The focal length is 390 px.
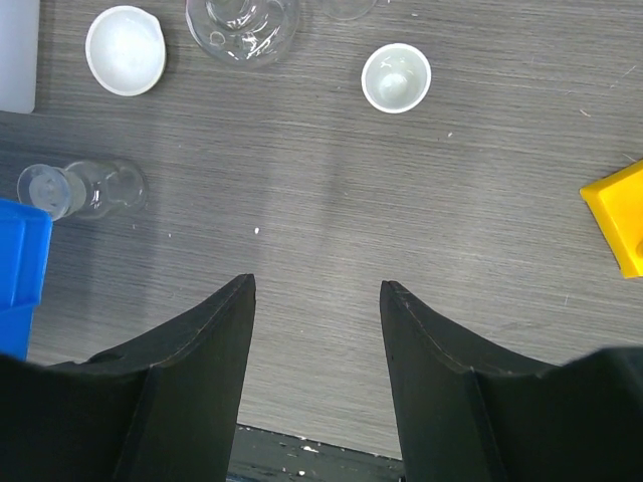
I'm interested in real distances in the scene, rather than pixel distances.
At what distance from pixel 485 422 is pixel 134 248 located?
14.08 inches

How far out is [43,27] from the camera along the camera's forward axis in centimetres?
32.7

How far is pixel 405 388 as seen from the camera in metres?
0.103

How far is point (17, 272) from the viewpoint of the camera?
0.704 ft

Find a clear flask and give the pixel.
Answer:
(242, 24)

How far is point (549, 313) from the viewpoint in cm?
31.5

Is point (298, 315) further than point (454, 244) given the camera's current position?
Yes

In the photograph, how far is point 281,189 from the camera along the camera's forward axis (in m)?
0.326

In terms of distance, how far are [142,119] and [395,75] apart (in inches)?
8.32

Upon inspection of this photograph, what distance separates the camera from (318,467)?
1.222 ft

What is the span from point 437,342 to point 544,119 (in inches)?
10.66

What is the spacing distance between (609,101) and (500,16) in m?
0.099

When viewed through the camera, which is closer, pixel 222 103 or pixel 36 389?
pixel 36 389

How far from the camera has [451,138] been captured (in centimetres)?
30.0

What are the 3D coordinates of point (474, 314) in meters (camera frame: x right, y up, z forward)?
(0.125, -0.061, 0.323)

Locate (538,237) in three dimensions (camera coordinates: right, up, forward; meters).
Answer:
(0.168, 0.002, 0.305)

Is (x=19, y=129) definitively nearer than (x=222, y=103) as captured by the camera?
No

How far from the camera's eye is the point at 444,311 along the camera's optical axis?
1.071 ft
